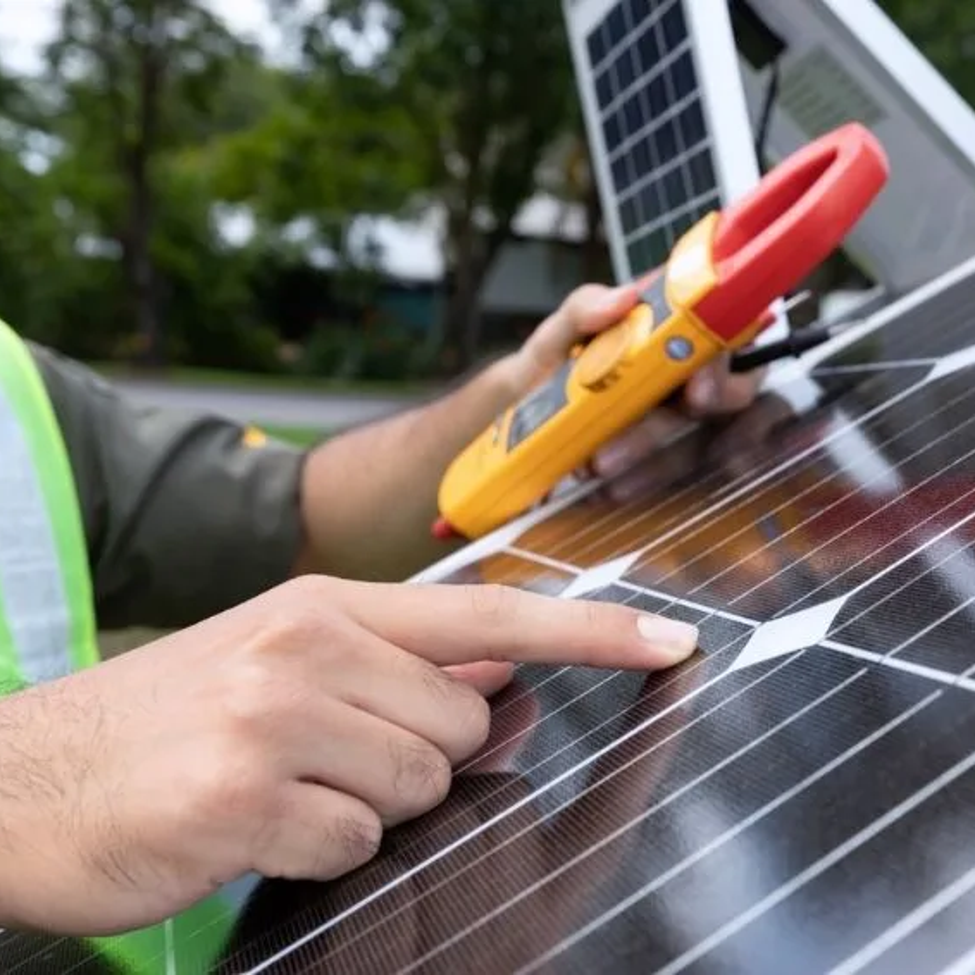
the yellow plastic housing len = 5.7 inches.
